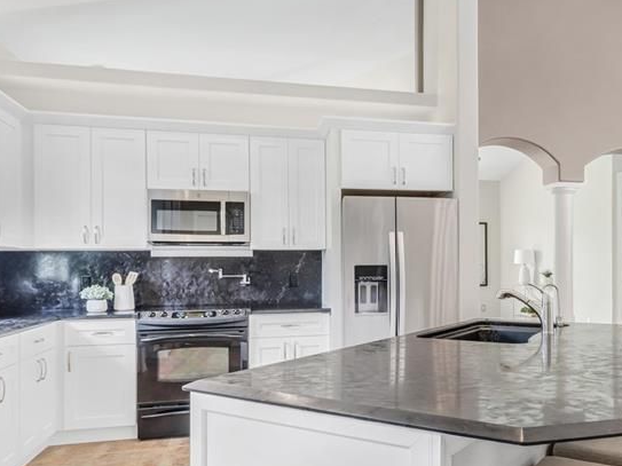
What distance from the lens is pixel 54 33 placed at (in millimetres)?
4998

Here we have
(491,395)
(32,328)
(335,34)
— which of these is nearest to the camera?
(491,395)

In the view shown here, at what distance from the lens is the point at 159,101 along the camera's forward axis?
496 cm

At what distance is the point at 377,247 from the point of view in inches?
165

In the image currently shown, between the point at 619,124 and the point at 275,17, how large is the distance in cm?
321

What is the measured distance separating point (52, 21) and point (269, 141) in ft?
5.73

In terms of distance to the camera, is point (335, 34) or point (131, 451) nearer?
point (131, 451)

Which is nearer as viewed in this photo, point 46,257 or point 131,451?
point 131,451

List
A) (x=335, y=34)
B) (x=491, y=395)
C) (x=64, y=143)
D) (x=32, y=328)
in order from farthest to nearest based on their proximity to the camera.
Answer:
(x=335, y=34) > (x=64, y=143) > (x=32, y=328) > (x=491, y=395)

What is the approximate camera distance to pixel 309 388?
143cm

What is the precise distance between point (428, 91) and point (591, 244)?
4.29 m

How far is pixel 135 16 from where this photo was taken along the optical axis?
15.9ft

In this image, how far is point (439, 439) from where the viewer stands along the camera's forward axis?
110 cm

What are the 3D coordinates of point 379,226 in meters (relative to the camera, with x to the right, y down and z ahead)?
(0.51, -0.04, 4.19)

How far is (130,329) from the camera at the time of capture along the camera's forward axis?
4.25 metres

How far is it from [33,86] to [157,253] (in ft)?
4.81

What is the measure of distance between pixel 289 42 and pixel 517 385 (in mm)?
4687

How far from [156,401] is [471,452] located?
11.0ft

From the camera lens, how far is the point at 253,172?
472 cm

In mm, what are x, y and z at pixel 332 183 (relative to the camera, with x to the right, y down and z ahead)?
(189, -373, 4608)

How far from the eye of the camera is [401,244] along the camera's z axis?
415 cm

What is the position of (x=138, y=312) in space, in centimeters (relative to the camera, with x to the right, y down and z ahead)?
(-126, 61, 460)
